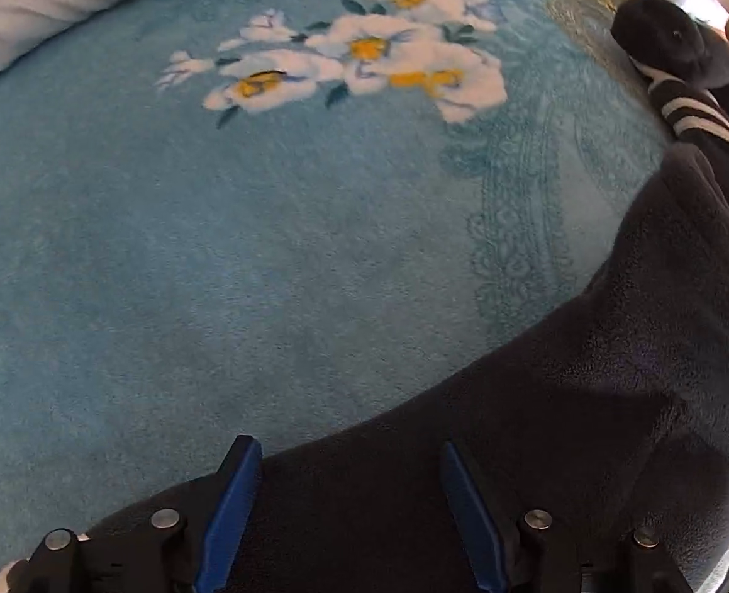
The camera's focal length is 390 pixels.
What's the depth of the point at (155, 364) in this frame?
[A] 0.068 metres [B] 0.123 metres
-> B
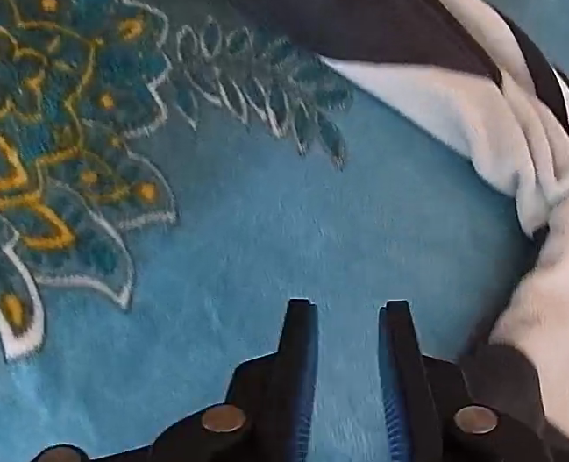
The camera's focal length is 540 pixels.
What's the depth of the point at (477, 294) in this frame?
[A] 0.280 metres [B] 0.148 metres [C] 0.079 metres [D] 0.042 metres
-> A
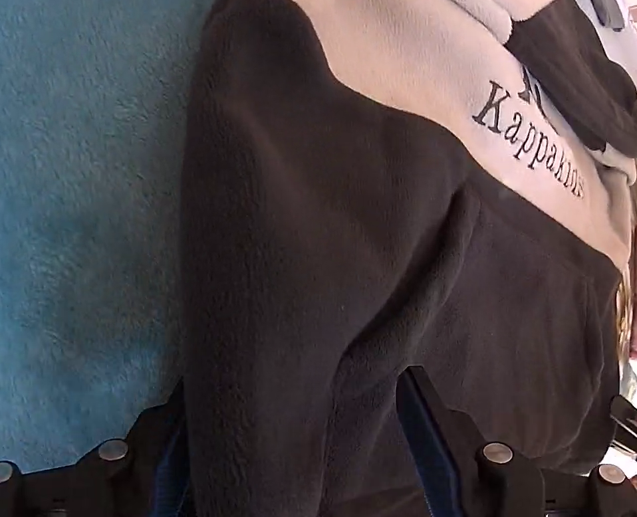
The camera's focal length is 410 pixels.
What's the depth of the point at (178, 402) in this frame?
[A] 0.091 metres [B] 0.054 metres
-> A
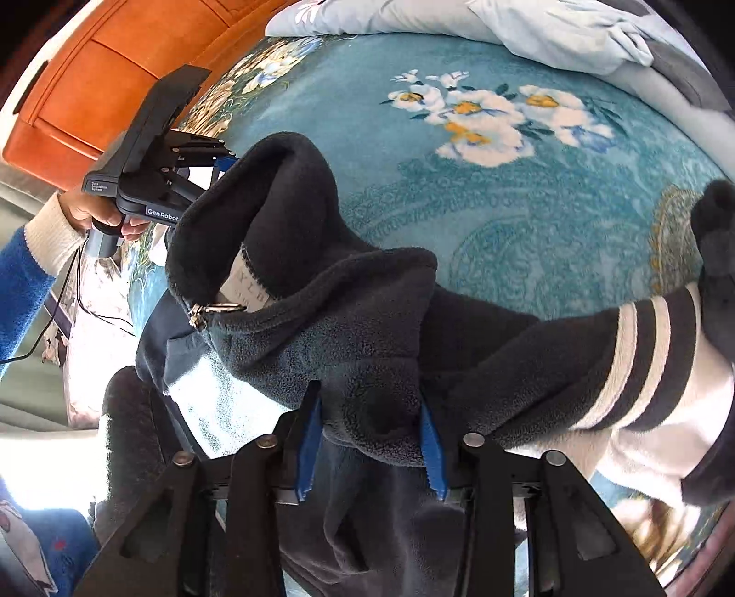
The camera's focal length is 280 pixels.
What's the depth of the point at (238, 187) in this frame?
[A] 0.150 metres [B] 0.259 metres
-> A
